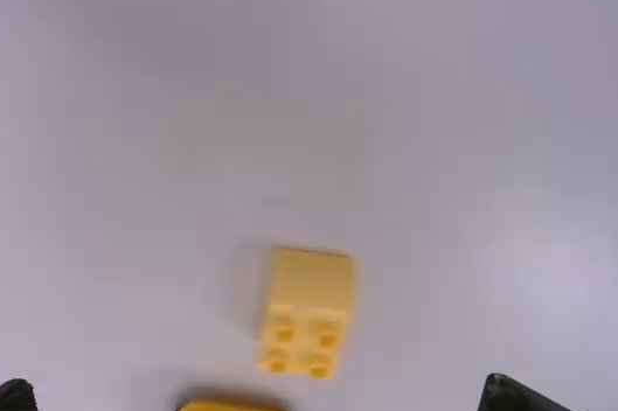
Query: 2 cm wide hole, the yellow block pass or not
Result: No.
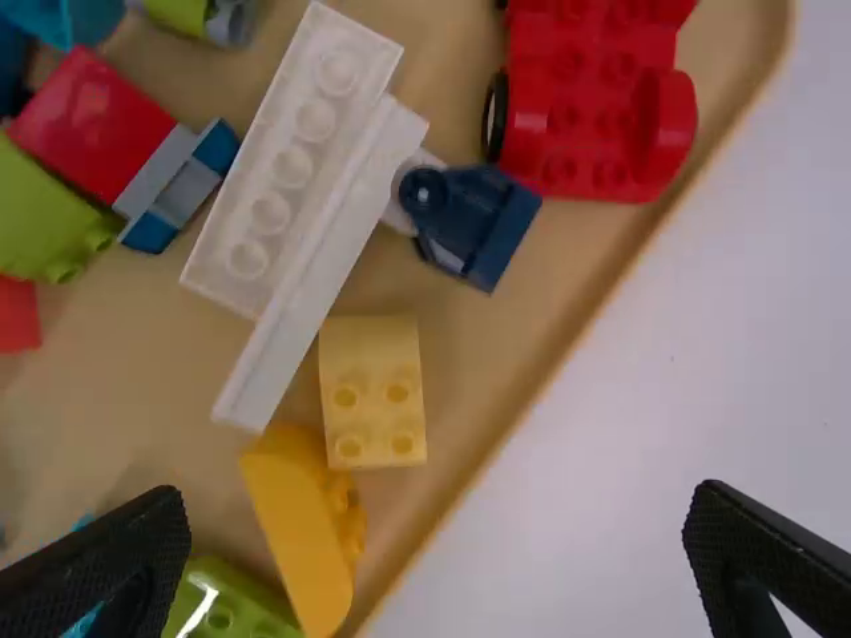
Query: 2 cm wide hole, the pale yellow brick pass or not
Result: No.
